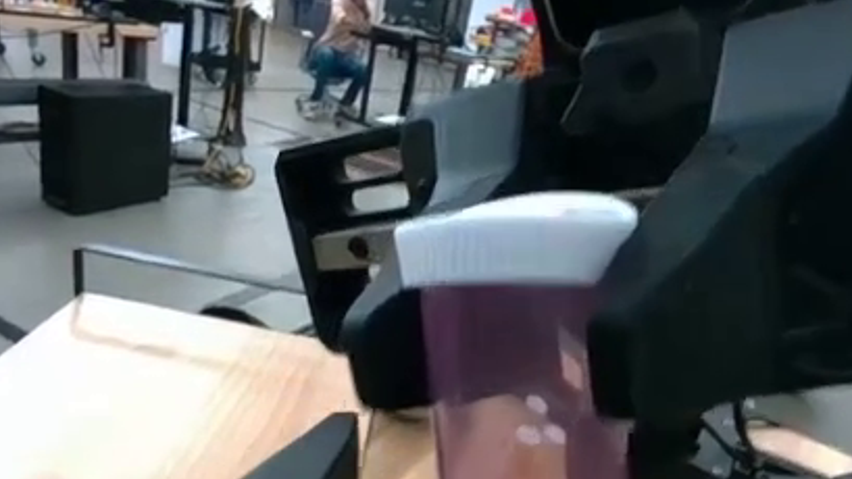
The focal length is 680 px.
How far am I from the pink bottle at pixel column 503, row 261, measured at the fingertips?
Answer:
Distance is 4.0 cm.
